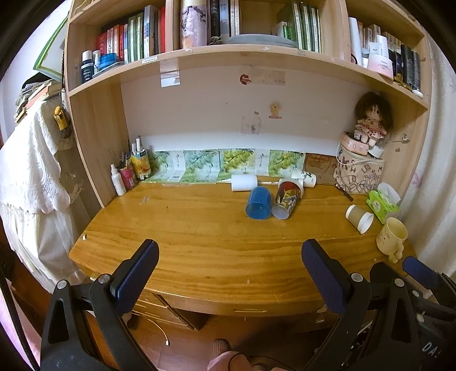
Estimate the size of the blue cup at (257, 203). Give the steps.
Actual size ≈ 10.3 cm
Edges: (257, 219), (258, 186)
Size in pixels = √((258 − 257)² + (219 − 186)²) = 33 px
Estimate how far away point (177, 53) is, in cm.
26.9
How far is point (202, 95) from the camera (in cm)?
58.1
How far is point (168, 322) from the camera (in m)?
0.643
